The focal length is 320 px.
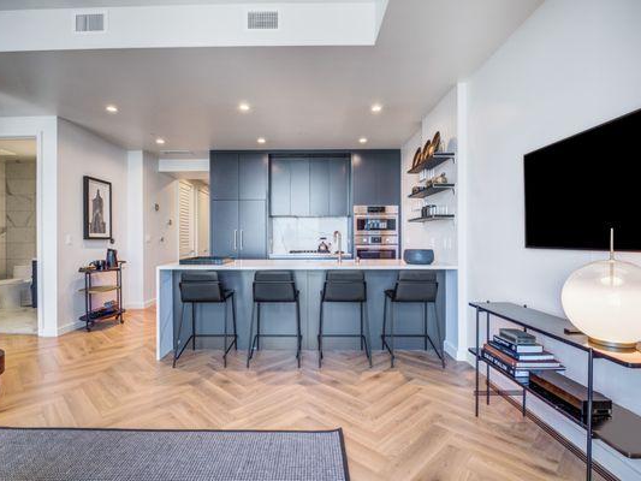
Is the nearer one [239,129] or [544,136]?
[544,136]

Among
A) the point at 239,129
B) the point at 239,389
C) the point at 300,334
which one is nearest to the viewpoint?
the point at 239,389

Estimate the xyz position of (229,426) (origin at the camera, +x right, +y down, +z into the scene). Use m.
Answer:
(-0.60, 1.20, 2.05)

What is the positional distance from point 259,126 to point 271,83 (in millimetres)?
1316

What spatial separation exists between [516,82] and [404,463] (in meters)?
2.66

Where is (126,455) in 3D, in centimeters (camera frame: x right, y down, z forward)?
(-108, 119, 174)

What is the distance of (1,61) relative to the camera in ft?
8.66

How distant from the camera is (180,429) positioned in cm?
199

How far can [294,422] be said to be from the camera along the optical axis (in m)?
2.11

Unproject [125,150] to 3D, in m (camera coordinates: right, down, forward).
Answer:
(-3.36, -1.54, 5.39)

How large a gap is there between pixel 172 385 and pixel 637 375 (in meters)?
2.96

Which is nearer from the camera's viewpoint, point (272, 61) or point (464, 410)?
point (464, 410)

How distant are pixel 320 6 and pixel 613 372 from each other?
3016mm

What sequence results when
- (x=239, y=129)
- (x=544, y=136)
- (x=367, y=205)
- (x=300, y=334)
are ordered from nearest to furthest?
(x=544, y=136) < (x=300, y=334) < (x=239, y=129) < (x=367, y=205)

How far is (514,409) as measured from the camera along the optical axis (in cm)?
233

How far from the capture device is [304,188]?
5630 mm

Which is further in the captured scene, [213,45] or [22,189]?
[22,189]

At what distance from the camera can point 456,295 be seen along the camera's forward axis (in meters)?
3.26

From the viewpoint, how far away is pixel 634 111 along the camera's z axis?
152 centimetres

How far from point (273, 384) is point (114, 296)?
12.5 feet

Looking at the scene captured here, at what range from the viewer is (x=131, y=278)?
17.9ft

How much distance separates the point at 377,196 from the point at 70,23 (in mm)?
4409

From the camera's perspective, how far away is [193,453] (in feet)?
5.79
